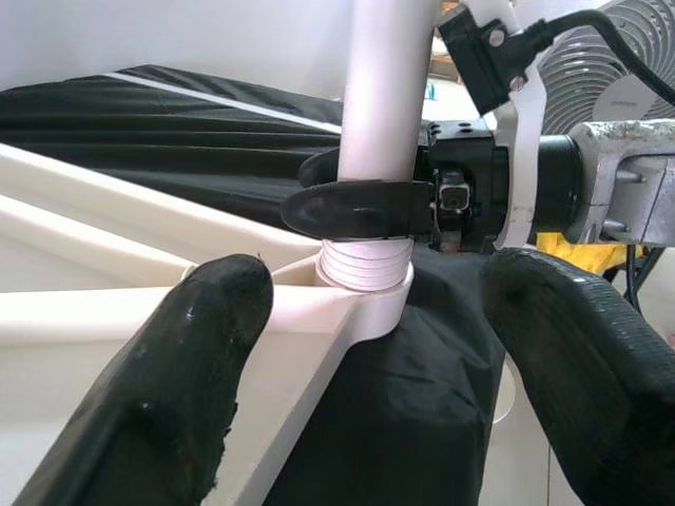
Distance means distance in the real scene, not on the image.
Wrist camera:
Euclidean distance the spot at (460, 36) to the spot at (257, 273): 12 cm.
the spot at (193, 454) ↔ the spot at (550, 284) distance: 7 cm.
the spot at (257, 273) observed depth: 9 cm.
